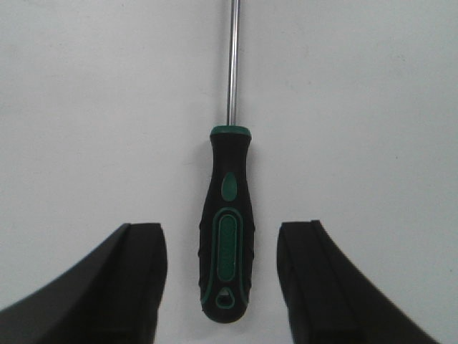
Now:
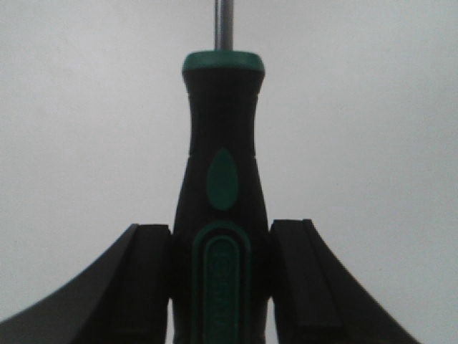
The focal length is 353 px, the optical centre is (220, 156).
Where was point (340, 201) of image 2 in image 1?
[396, 182]
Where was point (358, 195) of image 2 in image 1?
[419, 175]
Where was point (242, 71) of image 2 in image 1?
moved
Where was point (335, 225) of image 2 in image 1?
[388, 213]
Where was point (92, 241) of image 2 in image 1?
[74, 220]
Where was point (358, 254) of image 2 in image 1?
[417, 252]
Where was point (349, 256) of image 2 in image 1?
[405, 253]
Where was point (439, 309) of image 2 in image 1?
out of view
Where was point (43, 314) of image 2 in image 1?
on the gripper
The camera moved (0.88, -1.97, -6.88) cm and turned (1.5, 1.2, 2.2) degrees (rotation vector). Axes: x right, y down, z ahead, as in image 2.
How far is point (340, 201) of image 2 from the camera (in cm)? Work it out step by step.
In image 1: (396, 182)
Lens distortion: small
Without the rotation = (396, 182) rotated by (-1.5, -1.2, -2.2) degrees = (388, 184)
Shift in x = 388 - 340 = 48 px
Pixels from centre = 388 - 220 = 168 px
Depth = (focal length * move right - pixels from centre * move ahead) / shift = (353 * 0.88 - 168 * (-6.88)) / 48 = (310.64 - (-1155.84)) / 48 = 1466.48 / 48 = 30.6 cm
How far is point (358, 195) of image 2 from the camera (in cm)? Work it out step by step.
In image 1: (419, 175)
Lens distortion: small
Without the rotation = (419, 175) rotated by (-1.5, -1.2, -2.2) degrees = (410, 177)
Shift in x = 410 - 358 = 52 px
Pixels from centre = 410 - 220 = 190 px
Depth = (focal length * move right - pixels from centre * move ahead) / shift = (353 * 0.88 - 190 * (-6.88)) / 52 = (310.64 - (-1307.2)) / 52 = 1617.84 / 52 = 31.1 cm
